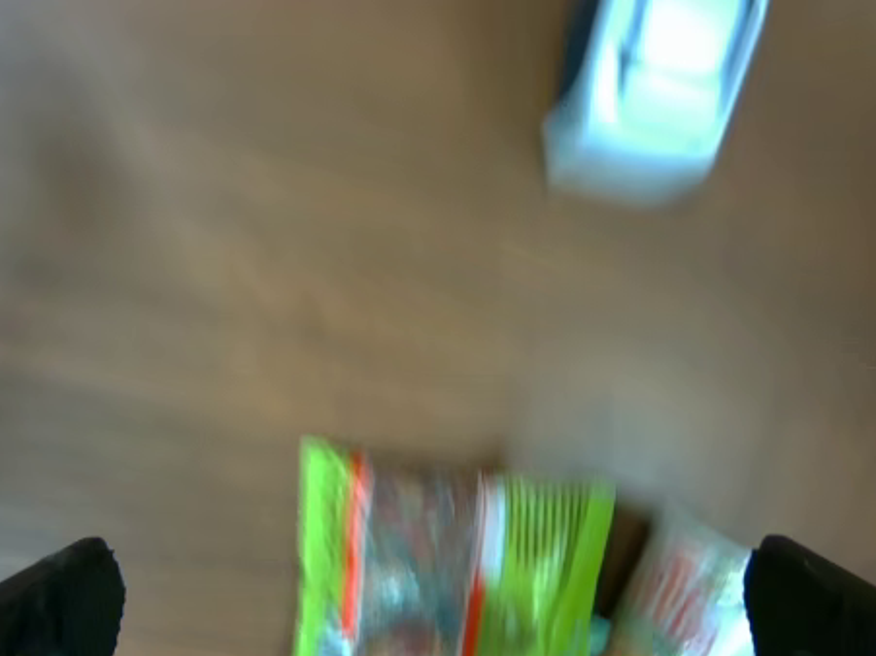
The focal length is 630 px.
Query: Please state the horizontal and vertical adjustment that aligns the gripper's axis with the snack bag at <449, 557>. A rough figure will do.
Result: Move the gripper 1 cm right and 20 cm down.
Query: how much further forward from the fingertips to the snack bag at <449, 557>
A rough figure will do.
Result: I'd say 20 cm.
